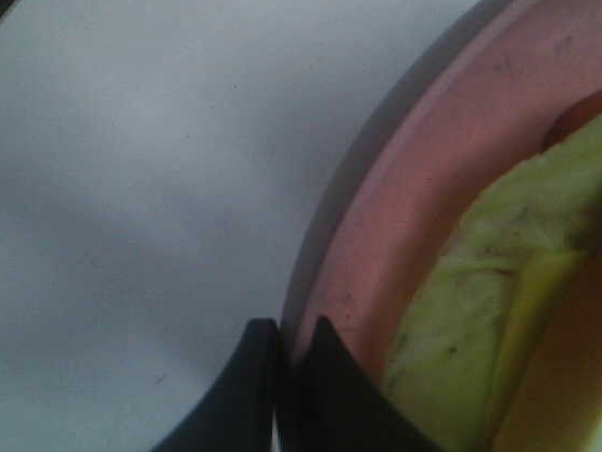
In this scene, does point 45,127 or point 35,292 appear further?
point 35,292

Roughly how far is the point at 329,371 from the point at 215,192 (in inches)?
5.61

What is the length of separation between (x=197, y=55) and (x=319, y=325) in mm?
129

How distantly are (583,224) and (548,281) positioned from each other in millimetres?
13

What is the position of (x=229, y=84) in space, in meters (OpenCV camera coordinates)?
(-0.028, -0.055, 0.207)

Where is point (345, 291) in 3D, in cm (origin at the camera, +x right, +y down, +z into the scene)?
(1.0, 1.4, 11.8)

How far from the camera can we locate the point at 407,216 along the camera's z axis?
0.115m

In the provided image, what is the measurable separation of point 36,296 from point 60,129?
2.71 inches

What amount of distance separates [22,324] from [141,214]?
0.215 feet

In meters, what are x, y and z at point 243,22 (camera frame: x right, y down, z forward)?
(-0.021, -0.076, 0.201)

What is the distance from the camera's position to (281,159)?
8.97 inches

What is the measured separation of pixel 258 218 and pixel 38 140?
0.091 meters

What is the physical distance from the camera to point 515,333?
116mm

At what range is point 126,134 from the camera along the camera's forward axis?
203 millimetres

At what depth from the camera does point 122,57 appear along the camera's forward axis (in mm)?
193

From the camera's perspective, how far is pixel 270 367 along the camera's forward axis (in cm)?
9.6

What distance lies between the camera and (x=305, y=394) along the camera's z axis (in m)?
0.096

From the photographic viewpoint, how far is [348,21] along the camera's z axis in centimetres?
21.4

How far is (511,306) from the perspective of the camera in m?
0.117

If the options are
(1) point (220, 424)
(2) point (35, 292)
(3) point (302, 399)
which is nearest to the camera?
(1) point (220, 424)

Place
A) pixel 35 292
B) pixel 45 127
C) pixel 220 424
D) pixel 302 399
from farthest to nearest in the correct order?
pixel 35 292, pixel 45 127, pixel 302 399, pixel 220 424

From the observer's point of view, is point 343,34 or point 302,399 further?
point 343,34
